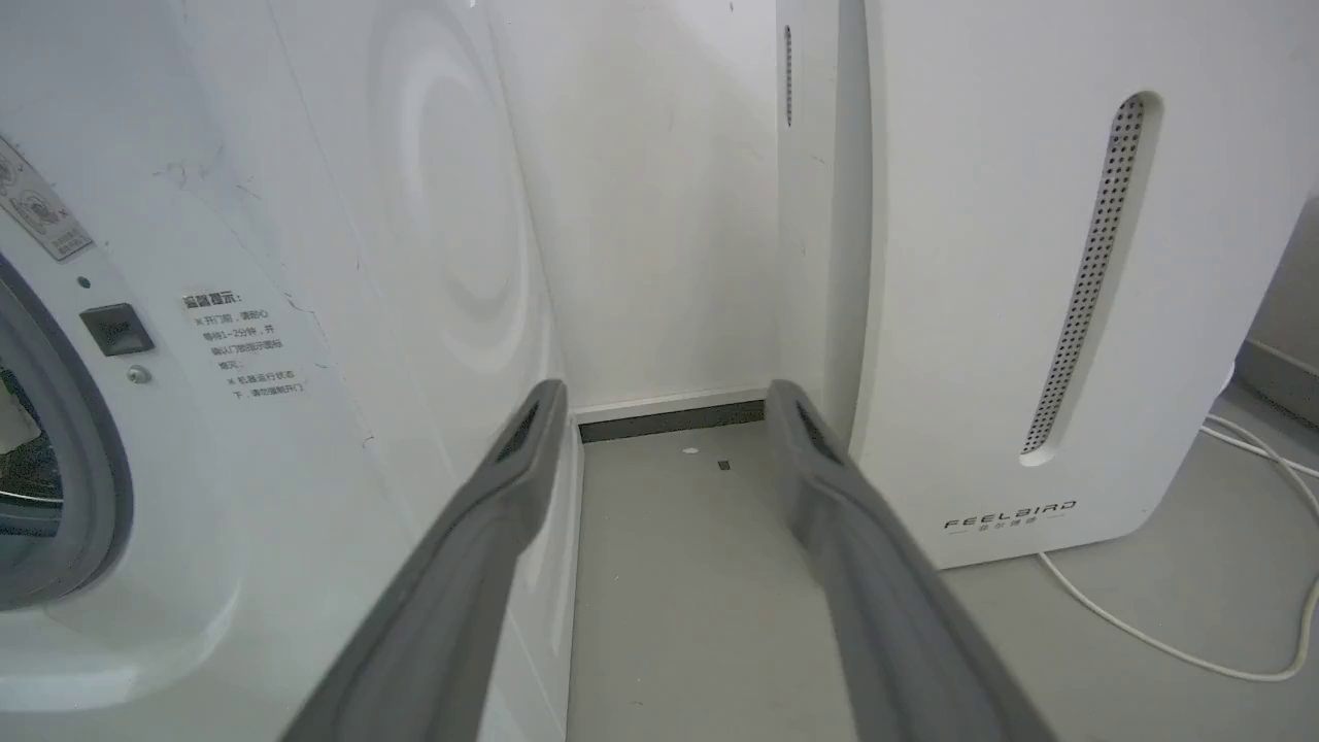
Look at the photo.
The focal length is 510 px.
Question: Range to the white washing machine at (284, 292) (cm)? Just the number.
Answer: 19.0

